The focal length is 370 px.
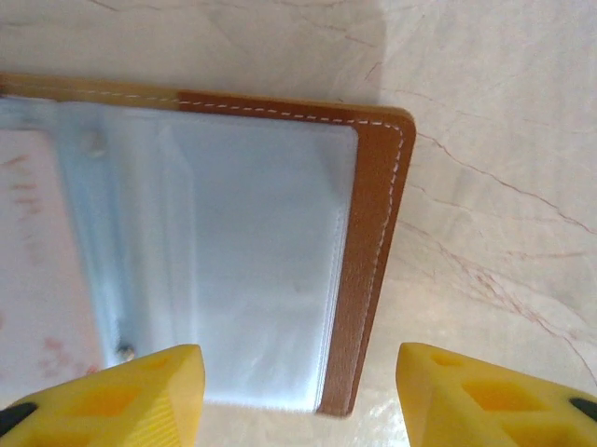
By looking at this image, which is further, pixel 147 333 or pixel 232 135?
pixel 147 333

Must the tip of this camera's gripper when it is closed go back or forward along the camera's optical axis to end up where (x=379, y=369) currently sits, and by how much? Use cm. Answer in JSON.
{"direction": "forward", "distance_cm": 3.9}

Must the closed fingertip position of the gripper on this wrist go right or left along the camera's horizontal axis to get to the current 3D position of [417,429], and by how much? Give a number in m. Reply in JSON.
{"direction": "right", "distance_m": 0.025}

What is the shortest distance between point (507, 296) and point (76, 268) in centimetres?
13.1

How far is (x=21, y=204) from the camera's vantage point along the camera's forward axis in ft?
0.301

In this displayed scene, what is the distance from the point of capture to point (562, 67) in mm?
89

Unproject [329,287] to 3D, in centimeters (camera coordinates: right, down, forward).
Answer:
(1.0, 1.8, 10.4)

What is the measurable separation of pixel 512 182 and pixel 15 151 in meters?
0.128

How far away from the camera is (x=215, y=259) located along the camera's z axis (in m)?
0.100

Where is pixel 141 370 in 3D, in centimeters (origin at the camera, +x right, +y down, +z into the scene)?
(-3.2, 3.0, 7.5)

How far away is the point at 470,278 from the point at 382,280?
0.090 feet

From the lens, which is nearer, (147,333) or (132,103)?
(132,103)

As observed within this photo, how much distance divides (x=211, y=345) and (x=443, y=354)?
0.067m

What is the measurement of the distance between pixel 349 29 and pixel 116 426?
0.093 m

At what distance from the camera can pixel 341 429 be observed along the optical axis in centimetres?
14.6

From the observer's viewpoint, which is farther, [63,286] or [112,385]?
[63,286]

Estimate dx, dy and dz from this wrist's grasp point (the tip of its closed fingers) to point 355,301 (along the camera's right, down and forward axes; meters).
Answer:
(0.017, -0.013, 0.015)

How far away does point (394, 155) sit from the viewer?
0.090 meters

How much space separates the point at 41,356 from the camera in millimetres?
113

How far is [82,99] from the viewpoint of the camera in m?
0.090

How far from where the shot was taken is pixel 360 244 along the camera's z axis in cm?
9.9

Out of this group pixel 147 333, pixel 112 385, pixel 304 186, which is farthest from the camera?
pixel 147 333

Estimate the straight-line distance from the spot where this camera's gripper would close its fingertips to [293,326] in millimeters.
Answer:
17

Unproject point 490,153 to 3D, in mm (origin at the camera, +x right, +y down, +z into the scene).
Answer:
(53, -19, 98)

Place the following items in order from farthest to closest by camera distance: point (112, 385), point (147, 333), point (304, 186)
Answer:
point (147, 333) > point (304, 186) > point (112, 385)

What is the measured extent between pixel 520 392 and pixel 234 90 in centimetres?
9.0

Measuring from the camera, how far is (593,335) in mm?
124
